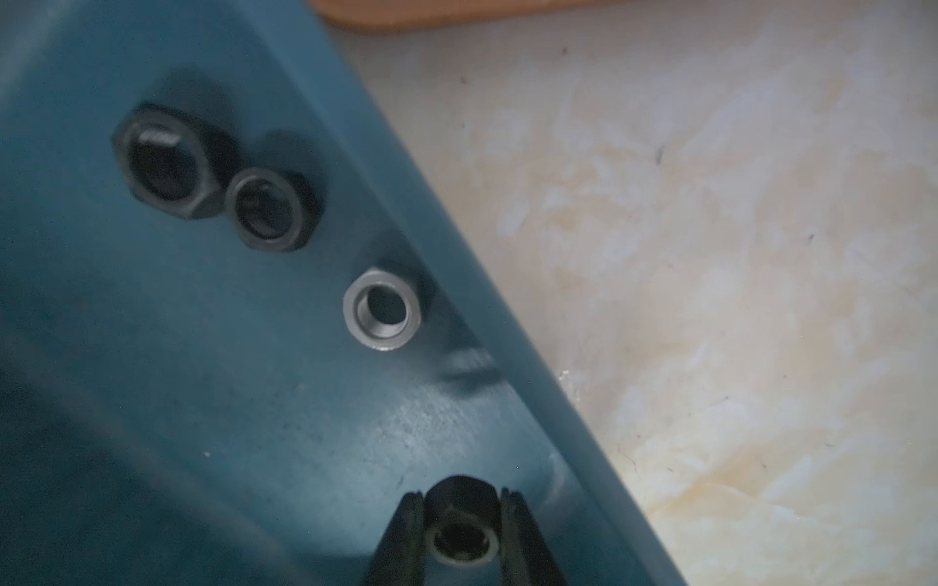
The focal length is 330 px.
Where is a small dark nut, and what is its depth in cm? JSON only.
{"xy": [460, 503], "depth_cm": 8.6}
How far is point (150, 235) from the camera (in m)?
0.103
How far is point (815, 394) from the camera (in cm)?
12.6
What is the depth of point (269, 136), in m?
0.095
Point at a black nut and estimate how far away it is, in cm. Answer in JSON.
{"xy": [177, 157], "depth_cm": 9.5}
